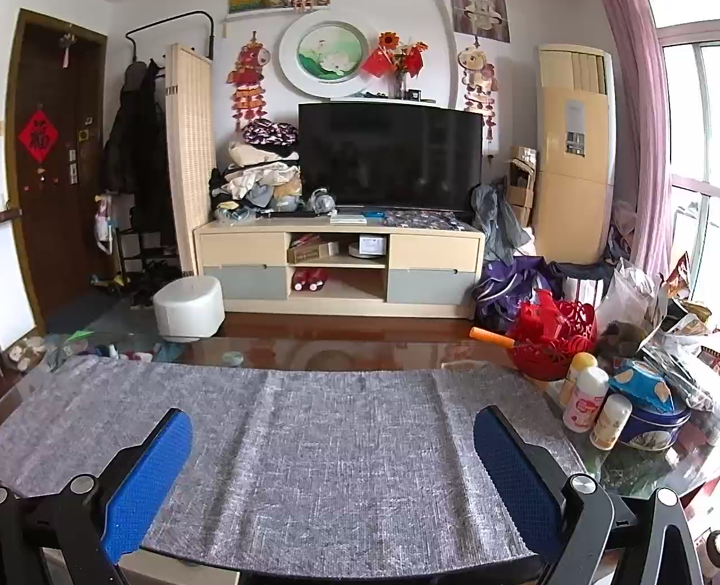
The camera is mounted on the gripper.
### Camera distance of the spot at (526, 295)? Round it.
161 cm

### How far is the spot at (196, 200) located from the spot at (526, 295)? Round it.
175 cm

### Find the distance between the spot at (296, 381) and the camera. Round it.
60 cm

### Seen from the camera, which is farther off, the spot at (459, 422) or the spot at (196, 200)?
the spot at (196, 200)

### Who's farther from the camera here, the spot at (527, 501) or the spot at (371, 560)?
the spot at (371, 560)

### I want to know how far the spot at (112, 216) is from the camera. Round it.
188 cm

